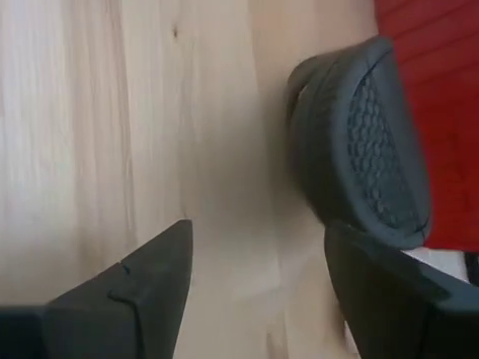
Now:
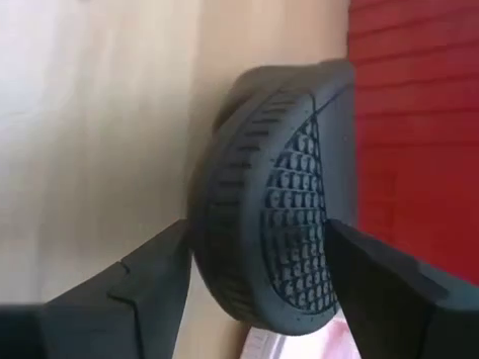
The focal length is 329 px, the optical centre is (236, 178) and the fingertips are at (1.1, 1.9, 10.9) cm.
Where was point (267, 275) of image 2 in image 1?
[361, 191]
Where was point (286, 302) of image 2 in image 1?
[379, 219]
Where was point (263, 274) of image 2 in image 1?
[358, 190]
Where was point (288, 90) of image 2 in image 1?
[341, 60]
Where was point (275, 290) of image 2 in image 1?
[369, 206]
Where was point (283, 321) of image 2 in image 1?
[378, 232]
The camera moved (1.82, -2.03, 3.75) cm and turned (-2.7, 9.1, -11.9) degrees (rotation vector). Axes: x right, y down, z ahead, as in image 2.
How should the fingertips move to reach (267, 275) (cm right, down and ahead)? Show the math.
Match in image 1: (361, 191)
Lens distortion: small
With the camera's turn undone = (361, 191) rotated by (2.7, -9.1, 11.9) degrees = (301, 194)
Shift in y = 194 - 275 = -81 px
Pixels from centre = 194 - 178 = 16 px
Depth = (focal length · move down - pixels from centre · move ahead) / shift = (329 · (-2.03) - 16 · 3.75) / (-81) = (-667.87 - 60) / (-81) = -727.87 / (-81) = 9.0 cm
Right of the camera = (x - centre x) · depth / focal length = (267 - 236) · 9.0 / 329 = 0.8 cm
Down from the camera = (y - centre y) · depth / focal length = (275 - 178) · 9.0 / 329 = 2.7 cm
From the fingertips = (right, down, depth) - fingertips = (0.8, 2.7, 9.0) - (1.1, 1.9, 10.9) = (-0.3, 0.8, -1.9) cm
If I closed now, would that point be between the fingertips? yes
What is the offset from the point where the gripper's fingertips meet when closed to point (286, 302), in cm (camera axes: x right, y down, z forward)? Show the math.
Match in image 1: (379, 219)
Lens distortion: small
With the camera's turn undone = (379, 219) rotated by (2.7, -9.1, 11.9) degrees = (311, 223)
Shift in y = 223 - 302 = -79 px
Pixels from centre = 223 - 178 = 45 px
Depth = (focal length · move down - pixels from centre · move ahead) / shift = (329 · (-2.03) - 45 · 3.75) / (-79) = (-667.87 - 168.75) / (-79) = -836.62 / (-79) = 10.6 cm
Right of the camera = (x - centre x) · depth / focal length = (286 - 236) · 10.6 / 329 = 1.6 cm
Down from the camera = (y - centre y) · depth / focal length = (302 - 178) · 10.6 / 329 = 4.0 cm
From the fingertips = (right, down, depth) - fingertips = (1.6, 4.0, 10.6) - (1.1, 1.9, 10.9) = (0.5, 2.1, -0.3) cm
If I closed now, would that point be between the fingertips? no
